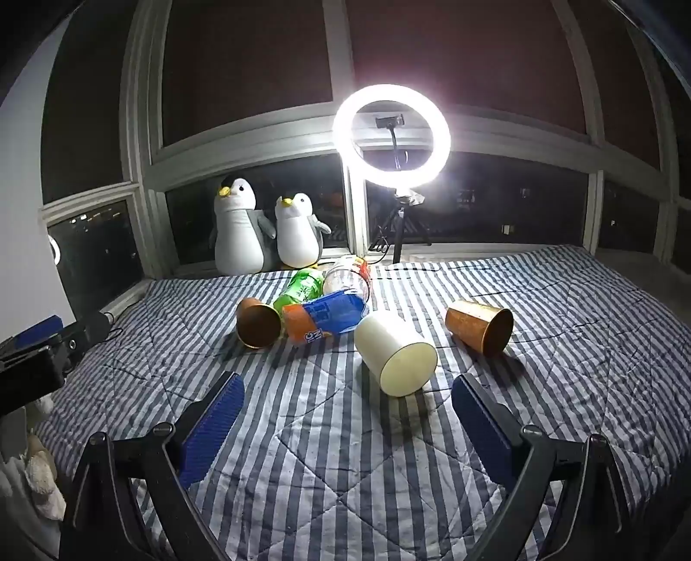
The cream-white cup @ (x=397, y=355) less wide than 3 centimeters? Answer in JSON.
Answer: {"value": false}
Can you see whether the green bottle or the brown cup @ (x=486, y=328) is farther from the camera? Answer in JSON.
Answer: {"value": "green bottle"}
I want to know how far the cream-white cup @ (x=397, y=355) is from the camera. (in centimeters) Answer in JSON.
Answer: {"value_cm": 26.6}
